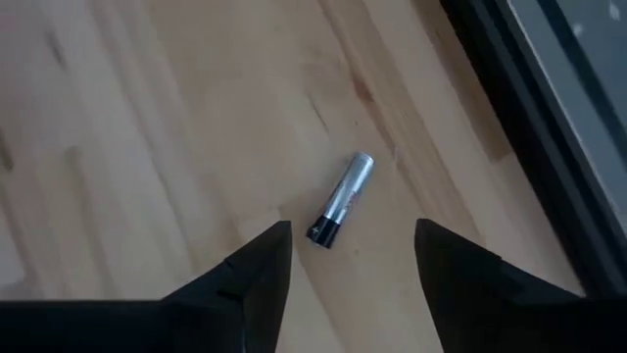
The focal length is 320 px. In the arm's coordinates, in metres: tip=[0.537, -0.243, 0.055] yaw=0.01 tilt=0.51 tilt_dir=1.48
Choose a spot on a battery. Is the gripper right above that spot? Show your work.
Battery: pixel (342, 199)
Spot straight below the gripper: (332, 231)
Offset right in the picture ≈ 0.005 m
Offset up in the picture ≈ 0.015 m
Picture right, in the arm's axes = (cos(yaw), sin(yaw)) = (cos(0.01), sin(0.01)) = (1.000, 0.010)
Picture up, in the arm's axes = (-sin(yaw), cos(yaw)) = (-0.010, 1.000)
Move = offset right * picture right + offset up * picture up = 0.005 * (1.000, 0.010) + 0.015 * (-0.010, 1.000) = (0.005, 0.015) m
New position = tip + move = (0.537, -0.243) + (0.005, 0.015) = (0.542, -0.228) m
Distance to move = sqrt(0.005^2 + 0.015^2) = 0.016 m
Lined up (within 0.02 m)? 0.016 < 0.02, so yes
